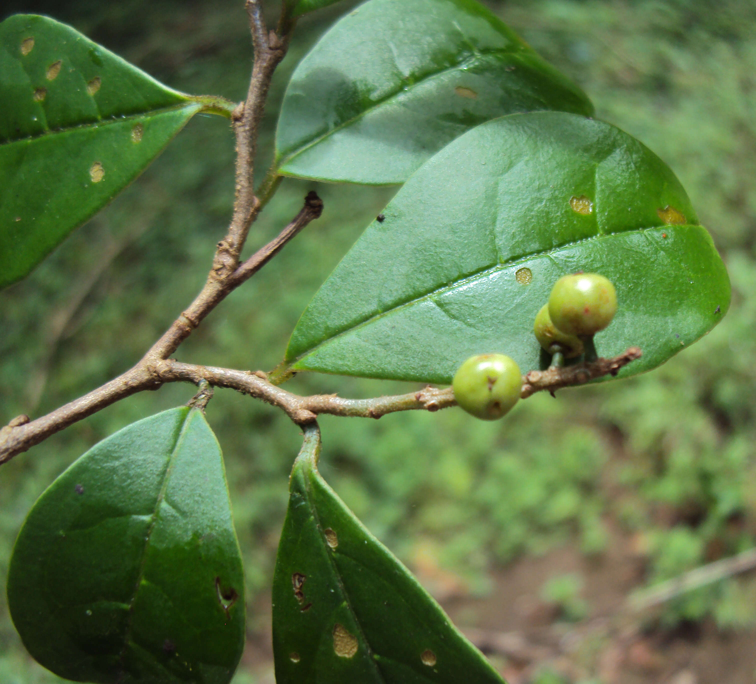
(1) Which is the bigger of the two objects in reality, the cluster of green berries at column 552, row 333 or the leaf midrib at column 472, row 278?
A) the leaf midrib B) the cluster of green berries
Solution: A
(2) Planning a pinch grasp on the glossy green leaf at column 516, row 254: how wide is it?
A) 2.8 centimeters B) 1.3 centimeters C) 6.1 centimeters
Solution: A
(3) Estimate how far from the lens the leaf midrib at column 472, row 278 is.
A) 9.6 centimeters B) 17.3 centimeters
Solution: A
